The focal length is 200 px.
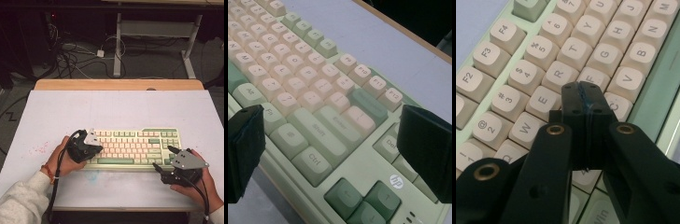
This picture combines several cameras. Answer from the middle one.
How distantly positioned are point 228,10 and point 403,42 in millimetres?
296

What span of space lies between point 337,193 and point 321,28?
0.264 metres

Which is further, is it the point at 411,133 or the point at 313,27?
the point at 313,27

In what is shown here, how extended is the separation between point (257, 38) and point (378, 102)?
0.437 feet

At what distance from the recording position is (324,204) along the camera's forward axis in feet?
0.399

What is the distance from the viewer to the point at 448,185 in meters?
0.076

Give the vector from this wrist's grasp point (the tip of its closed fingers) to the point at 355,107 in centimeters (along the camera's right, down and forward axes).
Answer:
(1.7, -1.0, 6.0)

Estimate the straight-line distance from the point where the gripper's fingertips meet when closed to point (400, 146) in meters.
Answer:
0.037

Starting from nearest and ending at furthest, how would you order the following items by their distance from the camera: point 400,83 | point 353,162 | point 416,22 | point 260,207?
point 260,207, point 353,162, point 400,83, point 416,22

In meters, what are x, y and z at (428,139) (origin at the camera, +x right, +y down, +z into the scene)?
(0.035, 0.011, 0.086)

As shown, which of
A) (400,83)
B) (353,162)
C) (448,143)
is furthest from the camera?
(400,83)

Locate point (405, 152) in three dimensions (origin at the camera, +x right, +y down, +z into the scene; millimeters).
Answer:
(30, 19, 99)

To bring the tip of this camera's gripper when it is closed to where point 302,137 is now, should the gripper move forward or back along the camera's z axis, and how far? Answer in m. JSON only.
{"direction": "forward", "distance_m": 0.025}

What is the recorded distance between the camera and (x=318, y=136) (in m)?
0.143

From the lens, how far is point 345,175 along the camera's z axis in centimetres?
13.9

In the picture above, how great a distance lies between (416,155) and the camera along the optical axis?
0.092 meters

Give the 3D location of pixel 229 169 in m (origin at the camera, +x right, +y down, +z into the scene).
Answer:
(-0.036, 0.019, 0.063)

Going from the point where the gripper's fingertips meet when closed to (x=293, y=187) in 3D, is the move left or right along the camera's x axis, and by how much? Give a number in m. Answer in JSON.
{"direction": "left", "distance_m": 0.024}

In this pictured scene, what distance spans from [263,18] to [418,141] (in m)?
0.201

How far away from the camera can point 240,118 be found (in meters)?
0.079

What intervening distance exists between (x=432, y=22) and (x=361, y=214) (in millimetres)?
1680

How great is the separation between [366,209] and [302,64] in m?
0.131

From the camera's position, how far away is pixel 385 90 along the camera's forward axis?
0.201 metres

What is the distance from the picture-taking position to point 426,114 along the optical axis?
0.299 ft

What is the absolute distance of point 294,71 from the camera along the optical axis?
181mm

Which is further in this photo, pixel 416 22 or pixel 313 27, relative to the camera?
pixel 416 22
